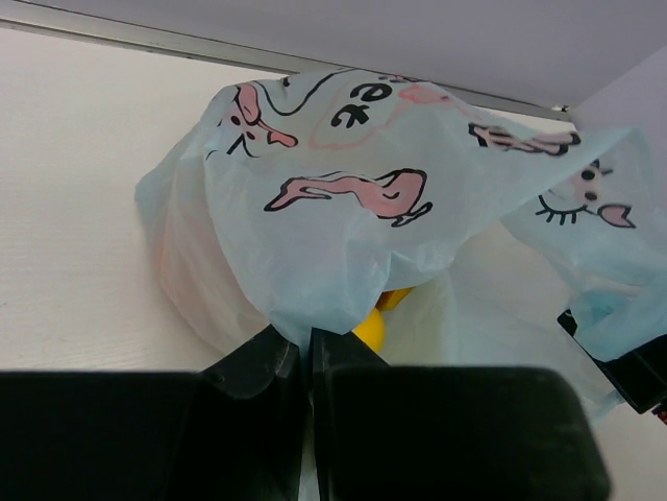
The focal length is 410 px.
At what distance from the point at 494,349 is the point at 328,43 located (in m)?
0.357

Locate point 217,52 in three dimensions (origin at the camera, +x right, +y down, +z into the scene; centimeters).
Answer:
(-10.9, -19.8, 39.1)

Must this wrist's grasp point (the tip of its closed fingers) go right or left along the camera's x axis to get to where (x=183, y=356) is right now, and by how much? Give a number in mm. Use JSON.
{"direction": "left", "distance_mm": 96}

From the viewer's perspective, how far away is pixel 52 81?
0.314m

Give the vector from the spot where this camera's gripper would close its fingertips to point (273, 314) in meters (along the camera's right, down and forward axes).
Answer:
(-0.010, -0.001, -0.035)

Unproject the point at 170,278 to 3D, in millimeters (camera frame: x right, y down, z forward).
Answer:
(-110, 15, 282)

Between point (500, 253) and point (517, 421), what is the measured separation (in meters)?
0.473

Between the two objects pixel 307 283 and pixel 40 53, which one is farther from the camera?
pixel 40 53

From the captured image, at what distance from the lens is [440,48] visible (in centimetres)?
47.1

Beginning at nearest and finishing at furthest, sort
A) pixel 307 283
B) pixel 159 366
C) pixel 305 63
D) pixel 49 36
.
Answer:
pixel 307 283 → pixel 159 366 → pixel 49 36 → pixel 305 63

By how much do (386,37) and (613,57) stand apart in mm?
376

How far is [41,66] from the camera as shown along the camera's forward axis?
314mm

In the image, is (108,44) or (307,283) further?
(108,44)

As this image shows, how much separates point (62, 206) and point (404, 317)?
286mm

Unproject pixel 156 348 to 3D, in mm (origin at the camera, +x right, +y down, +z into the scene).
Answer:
(-118, 62, 277)

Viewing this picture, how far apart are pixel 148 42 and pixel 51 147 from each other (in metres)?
0.136

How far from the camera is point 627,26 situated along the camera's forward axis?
51.7cm

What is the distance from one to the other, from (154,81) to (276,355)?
0.347 meters

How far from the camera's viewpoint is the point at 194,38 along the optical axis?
37.7cm

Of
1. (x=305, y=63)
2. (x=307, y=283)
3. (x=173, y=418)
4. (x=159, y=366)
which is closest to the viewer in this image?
(x=173, y=418)

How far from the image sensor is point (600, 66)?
0.589 meters

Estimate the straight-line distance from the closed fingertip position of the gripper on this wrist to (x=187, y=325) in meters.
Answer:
0.175

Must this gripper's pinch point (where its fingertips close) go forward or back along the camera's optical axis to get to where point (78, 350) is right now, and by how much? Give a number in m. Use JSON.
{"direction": "forward", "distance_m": 0.107}

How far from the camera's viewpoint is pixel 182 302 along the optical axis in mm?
282

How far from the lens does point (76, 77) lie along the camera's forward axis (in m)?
0.324

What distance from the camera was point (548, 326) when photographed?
1.485 feet
